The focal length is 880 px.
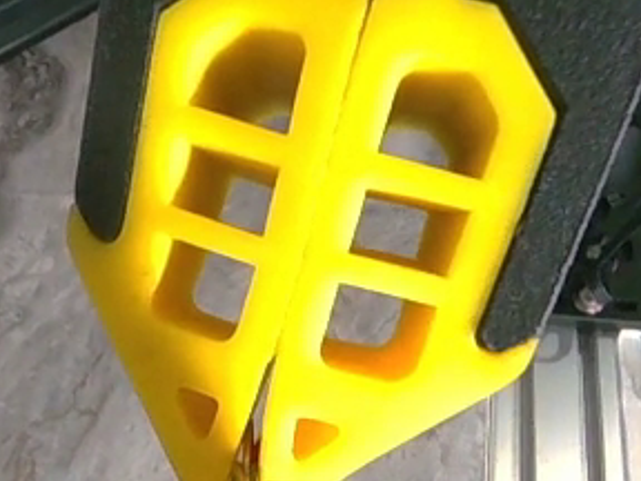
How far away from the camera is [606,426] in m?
0.418

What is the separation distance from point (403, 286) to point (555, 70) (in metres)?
0.025

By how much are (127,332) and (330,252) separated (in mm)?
25

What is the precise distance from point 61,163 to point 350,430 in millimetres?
480

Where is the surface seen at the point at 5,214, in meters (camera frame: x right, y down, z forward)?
(-0.193, -0.016, 0.519)

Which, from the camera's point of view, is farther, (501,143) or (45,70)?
(45,70)

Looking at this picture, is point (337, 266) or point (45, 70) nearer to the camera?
point (337, 266)

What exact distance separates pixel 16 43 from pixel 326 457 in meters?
0.577

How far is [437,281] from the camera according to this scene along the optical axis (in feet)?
0.294

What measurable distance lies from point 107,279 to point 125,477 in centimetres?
34.4

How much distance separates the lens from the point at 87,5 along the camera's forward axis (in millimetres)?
630

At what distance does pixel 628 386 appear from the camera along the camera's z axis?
1.412 feet

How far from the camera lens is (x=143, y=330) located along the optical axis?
3.74 inches

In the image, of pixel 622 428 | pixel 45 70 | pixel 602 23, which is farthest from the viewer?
pixel 45 70

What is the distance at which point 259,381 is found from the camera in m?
0.095

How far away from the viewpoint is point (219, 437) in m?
0.098

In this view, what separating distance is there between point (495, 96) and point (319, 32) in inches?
0.69

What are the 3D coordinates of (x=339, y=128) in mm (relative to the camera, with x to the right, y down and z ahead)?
(2, -11, 85)

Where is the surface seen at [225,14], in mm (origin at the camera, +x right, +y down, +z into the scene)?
(-9, -22, 84)

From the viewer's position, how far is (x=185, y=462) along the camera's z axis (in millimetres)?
99

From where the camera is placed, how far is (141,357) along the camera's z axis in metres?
0.096

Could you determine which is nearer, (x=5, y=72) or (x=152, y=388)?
(x=152, y=388)

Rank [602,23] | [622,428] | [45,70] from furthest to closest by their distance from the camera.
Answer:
1. [45,70]
2. [622,428]
3. [602,23]
